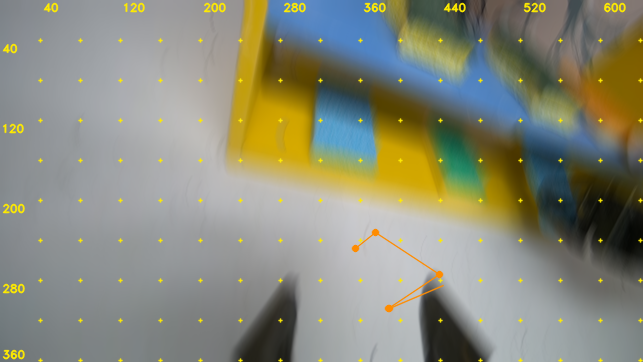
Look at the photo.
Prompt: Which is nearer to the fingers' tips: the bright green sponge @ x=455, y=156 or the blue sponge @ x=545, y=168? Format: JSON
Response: {"value": "bright green sponge"}

